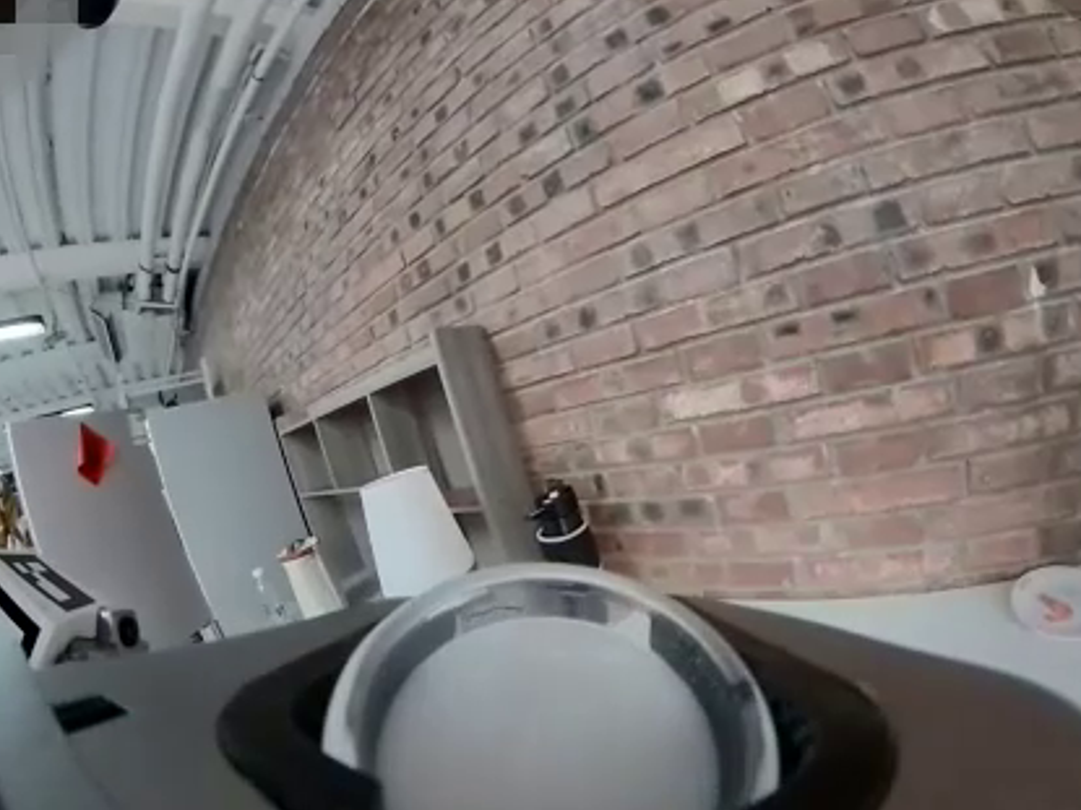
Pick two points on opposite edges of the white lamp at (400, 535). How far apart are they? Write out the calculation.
True size ≈ 13.2 cm
Edges: (372, 548), (451, 513)
Apparent size = √((451 - 372)² + (548 - 513)²) = 86 px
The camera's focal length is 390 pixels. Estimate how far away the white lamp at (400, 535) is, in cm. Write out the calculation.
Distance = focal length × true size / apparent size = 390 × 13.2 / 86 = 59.9 cm
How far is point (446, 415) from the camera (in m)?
0.865
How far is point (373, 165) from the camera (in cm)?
86.8
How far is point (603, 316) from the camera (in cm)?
62.0
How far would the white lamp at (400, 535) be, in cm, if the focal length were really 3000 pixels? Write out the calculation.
Distance = focal length × true size / apparent size = 3000 × 13.2 / 86 = 460.5 cm
